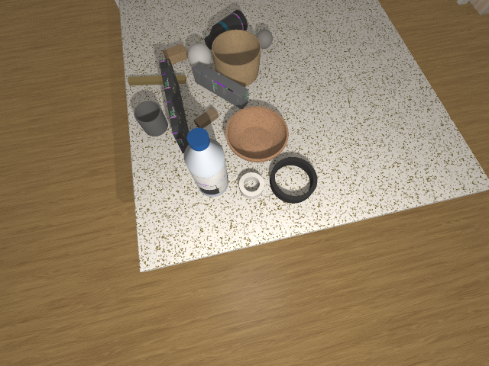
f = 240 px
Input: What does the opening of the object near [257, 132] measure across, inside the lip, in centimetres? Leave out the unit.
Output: 12.3
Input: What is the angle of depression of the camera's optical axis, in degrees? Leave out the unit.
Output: 70
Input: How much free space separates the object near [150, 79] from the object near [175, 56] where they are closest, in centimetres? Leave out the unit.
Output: 4.2
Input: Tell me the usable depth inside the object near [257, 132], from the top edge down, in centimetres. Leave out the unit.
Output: 3.2
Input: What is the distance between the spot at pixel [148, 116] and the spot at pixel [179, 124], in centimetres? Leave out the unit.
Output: 13.4
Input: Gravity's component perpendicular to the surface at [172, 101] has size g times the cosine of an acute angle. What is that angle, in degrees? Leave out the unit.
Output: 0
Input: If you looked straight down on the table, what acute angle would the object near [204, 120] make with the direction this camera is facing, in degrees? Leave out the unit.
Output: 48
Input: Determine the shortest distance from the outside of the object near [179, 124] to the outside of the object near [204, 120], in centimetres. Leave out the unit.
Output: 1.7
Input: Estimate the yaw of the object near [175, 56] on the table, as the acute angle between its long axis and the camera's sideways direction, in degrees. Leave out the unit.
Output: 27
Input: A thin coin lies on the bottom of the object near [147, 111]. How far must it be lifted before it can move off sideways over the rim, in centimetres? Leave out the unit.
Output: 5.0
